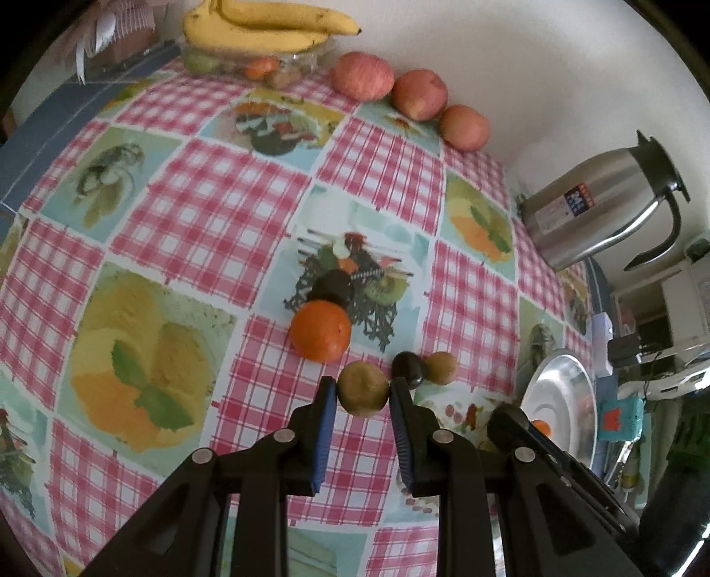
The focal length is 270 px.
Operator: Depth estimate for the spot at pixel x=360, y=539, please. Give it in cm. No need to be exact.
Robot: 14
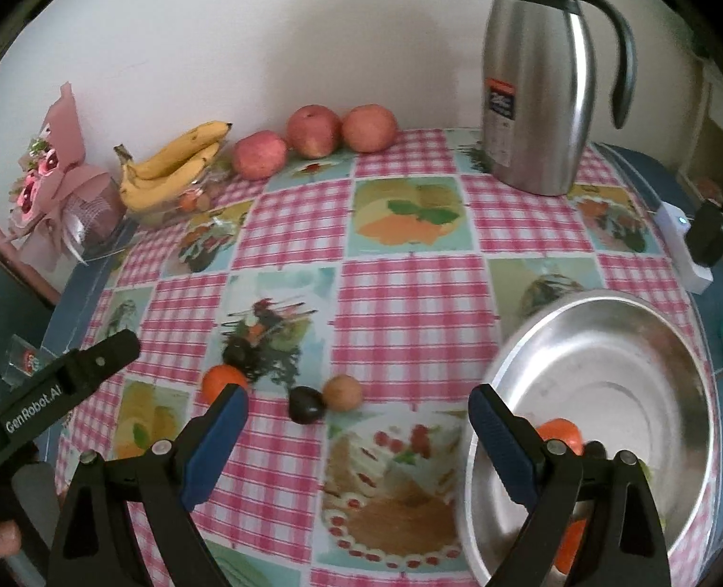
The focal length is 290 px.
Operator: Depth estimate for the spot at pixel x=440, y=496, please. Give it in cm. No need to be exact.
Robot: 14
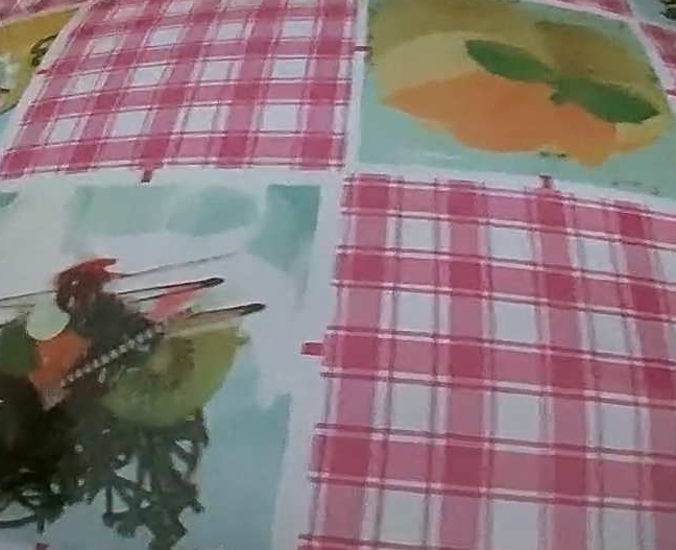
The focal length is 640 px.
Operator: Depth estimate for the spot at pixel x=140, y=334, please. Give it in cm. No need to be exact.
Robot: 16
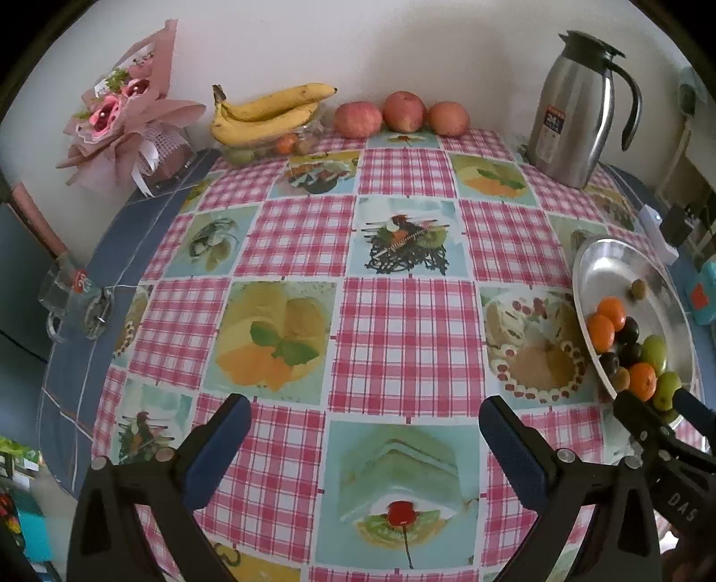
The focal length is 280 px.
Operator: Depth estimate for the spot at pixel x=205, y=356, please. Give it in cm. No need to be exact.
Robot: 23
